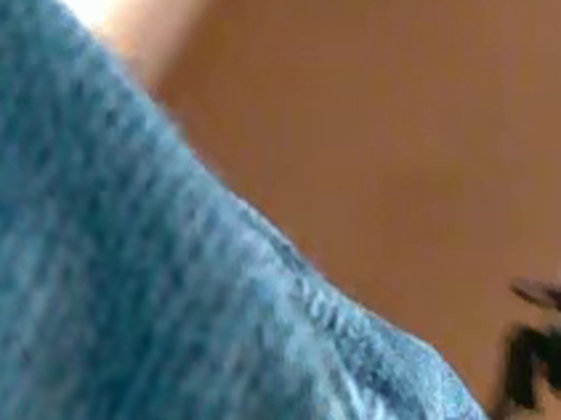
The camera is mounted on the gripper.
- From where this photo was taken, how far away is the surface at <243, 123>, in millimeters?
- It's 1009 millimeters away.
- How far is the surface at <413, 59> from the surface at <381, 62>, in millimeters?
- Estimated: 36 millimeters.
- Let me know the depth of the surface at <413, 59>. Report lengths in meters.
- The surface at <413, 59> sits about 0.923 meters away.
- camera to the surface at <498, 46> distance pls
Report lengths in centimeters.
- 88.7 centimeters from the camera.
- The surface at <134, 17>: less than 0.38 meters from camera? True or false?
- False.
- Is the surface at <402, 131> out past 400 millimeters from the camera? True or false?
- True.
